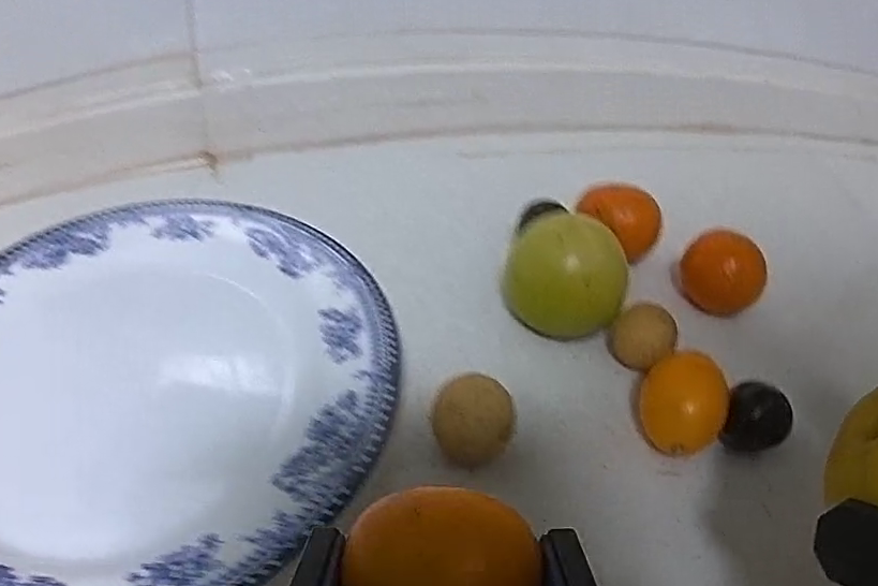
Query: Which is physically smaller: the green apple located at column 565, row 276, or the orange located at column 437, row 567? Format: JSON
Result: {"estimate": "orange"}
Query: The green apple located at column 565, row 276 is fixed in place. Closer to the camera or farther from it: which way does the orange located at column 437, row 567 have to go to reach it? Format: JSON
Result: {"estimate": "farther"}
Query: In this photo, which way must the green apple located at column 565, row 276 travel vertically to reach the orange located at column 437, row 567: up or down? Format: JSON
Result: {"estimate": "down"}
